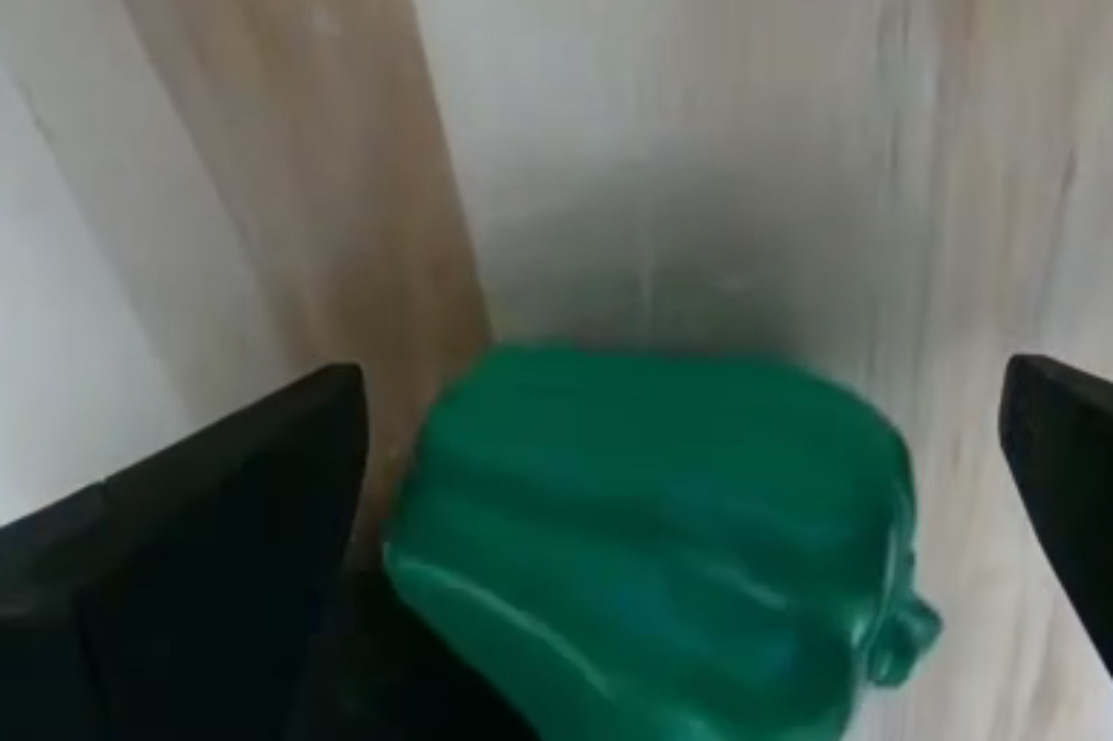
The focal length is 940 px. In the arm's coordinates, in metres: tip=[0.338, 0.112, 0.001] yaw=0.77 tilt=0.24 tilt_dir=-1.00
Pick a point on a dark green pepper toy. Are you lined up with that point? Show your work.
Dark green pepper toy: pixel (655, 543)
Going straight down, the gripper lands at: (680, 403)
Offset right in the picture ≈ -0.003 m
Offset up in the picture ≈ 0.004 m
Picture right, in the arm's axes = (cos(yaw), sin(yaw)) = (cos(0.77), sin(0.77)) = (0.718, 0.696)
Picture up, in the arm's axes = (-sin(yaw), cos(yaw)) = (-0.696, 0.718)
Move = offset right × picture right + offset up × picture up = -0.003 × (0.718, 0.696) + 0.004 × (-0.696, 0.718) = (-0.005, 0.001) m
New position = tip + move = (0.338, 0.112) + (-0.005, 0.001) = (0.333, 0.113) m
Length of the move = √((-0.005)² + 0.001²) = 0.005 m
Lined up (within 0.02 m)? 0.005 < 0.02, so yes
